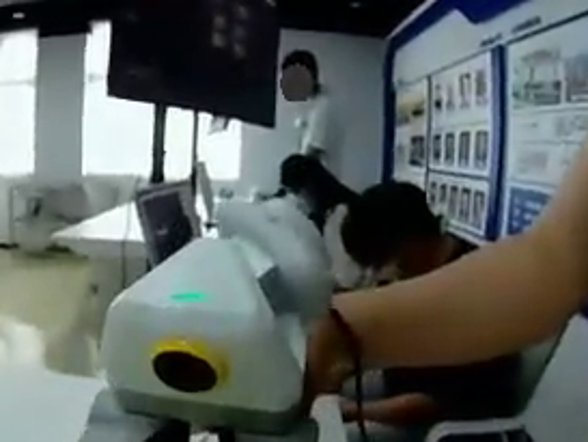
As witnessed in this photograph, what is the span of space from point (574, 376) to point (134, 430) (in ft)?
6.767

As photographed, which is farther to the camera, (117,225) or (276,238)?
(117,225)

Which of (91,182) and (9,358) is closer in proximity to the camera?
(9,358)

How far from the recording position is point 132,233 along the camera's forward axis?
88.86 inches

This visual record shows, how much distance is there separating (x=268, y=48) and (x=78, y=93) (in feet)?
13.446

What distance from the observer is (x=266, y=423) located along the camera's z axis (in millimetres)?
160

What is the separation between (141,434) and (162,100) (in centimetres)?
70.5

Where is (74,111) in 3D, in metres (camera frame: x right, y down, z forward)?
(-2.322, -1.239, 4.430)

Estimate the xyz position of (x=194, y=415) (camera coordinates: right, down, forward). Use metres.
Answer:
(-0.036, 0.074, 0.159)

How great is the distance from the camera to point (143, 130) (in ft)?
14.971

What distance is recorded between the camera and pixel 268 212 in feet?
0.586

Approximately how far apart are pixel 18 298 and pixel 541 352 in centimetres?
351.7

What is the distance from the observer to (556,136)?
181.7 cm

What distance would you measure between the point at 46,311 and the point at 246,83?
8.831 feet

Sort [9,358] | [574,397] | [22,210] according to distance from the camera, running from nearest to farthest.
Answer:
[574,397] → [9,358] → [22,210]

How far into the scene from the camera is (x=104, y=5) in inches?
164.16

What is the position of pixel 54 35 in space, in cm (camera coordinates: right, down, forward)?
(-257.2, -216.9, 433.2)

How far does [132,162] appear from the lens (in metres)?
4.558

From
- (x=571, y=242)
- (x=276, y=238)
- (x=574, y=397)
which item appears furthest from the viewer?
(x=574, y=397)

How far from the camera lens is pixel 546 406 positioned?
1786mm

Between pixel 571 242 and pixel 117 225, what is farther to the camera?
pixel 117 225

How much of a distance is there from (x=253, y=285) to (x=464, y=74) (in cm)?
308.5

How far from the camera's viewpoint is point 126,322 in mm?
137
